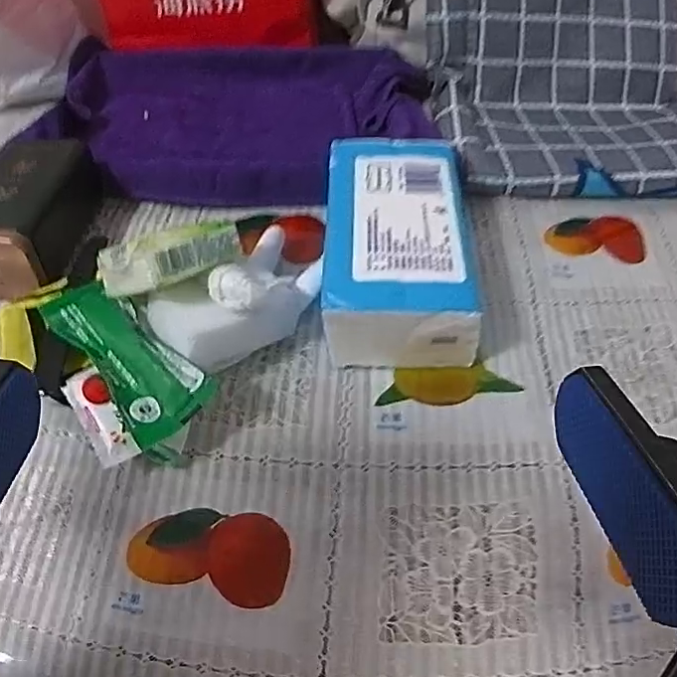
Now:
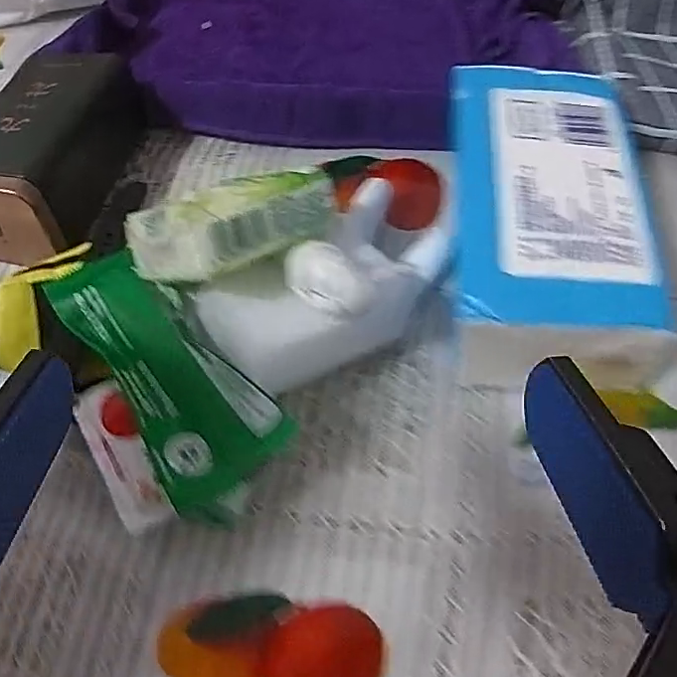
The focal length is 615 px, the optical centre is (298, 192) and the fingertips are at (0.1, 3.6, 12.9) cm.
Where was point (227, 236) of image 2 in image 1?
[167, 261]
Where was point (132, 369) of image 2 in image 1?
[104, 357]
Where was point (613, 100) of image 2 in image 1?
[450, 159]
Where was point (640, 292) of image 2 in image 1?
[454, 288]
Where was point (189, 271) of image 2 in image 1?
[142, 285]
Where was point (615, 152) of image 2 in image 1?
[445, 196]
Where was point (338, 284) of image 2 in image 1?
[241, 291]
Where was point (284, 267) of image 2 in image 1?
[205, 283]
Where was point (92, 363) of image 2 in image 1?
[76, 357]
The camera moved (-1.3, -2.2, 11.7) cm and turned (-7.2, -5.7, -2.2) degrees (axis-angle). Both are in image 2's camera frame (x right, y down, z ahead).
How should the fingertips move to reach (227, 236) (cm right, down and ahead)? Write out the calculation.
Match in image 1: (167, 261)
Lens distortion: small
Without the rotation = (167, 261) rotated by (7.2, 5.7, 2.2) degrees = (229, 179)
Disparity in y = 179 - 236 = -57 px
Pixels from centre = 179 - 192 = -13 px
Depth = (focal length * move down - pixels from centre * move ahead) / disparity = (615 * (-2.2) - (-13) * 11.7) / (-57) = (-1353 - (-152.1)) / (-57) = -1200.9 / (-57) = 21.1 cm
Right of the camera = (x - centre x) * depth / focal length = (227 - 298) * 21.1 / 615 = -2.4 cm
Down from the camera = (y - centre y) * depth / focal length = (236 - 192) * 21.1 / 615 = 1.5 cm
From the fingertips = (right, down, depth) - fingertips = (-2.4, 1.5, 21.1) - (0.1, 3.6, 12.9) = (-2.5, -2.1, 8.2) cm
If I closed now, would that point be between the fingertips? no
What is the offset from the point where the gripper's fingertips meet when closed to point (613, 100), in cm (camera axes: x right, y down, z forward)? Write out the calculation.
Match in image 1: (450, 159)
Lens distortion: too large to triangulate
Depth ≈ 28.4 cm
Right of the camera ≈ 16.2 cm
Down from the camera ≈ -4.7 cm
From the fingertips = (right, down, depth) - fingertips = (16.2, -4.7, 28.4) - (0.1, 3.6, 12.9) = (16.1, -8.3, 15.5) cm
If I closed now, would that point be between the fingertips? no
